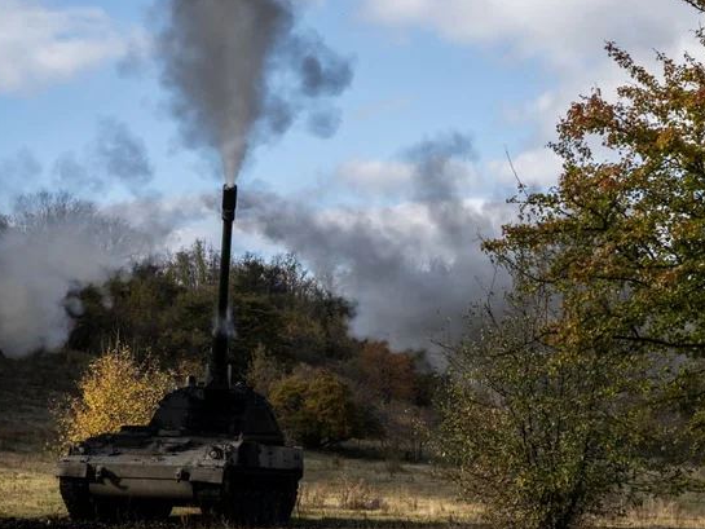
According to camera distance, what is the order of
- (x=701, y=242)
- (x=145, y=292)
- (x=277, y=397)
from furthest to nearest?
1. (x=145, y=292)
2. (x=277, y=397)
3. (x=701, y=242)

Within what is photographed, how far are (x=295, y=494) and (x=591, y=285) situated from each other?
10.8m

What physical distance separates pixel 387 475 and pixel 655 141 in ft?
94.2

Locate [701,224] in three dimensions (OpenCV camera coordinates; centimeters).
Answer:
(380, -43, 1115)

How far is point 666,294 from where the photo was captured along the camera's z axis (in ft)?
37.6

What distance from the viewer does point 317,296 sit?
78635 millimetres

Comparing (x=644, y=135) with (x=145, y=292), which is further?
(x=145, y=292)

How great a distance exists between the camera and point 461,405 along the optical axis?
14.0 m

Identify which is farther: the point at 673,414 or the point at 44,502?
the point at 44,502

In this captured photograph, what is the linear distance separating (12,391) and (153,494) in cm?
3833

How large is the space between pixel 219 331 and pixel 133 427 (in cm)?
257

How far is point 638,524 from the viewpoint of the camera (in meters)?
24.0

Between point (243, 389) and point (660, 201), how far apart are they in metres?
11.9

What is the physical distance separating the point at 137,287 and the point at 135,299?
195 centimetres

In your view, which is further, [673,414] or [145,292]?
[145,292]

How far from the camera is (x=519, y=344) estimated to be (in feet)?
44.4

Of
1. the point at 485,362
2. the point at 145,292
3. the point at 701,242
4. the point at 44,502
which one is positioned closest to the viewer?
the point at 701,242

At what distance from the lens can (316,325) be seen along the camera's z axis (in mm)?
70602

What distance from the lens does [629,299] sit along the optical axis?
12.4m

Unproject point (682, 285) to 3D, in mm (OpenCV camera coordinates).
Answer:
(3665, 231, 11422)

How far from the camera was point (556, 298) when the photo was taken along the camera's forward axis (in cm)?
1381

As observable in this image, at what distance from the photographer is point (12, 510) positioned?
67.3 ft

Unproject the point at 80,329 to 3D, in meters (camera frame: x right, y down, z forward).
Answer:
(-15.39, 3.66, 59.71)
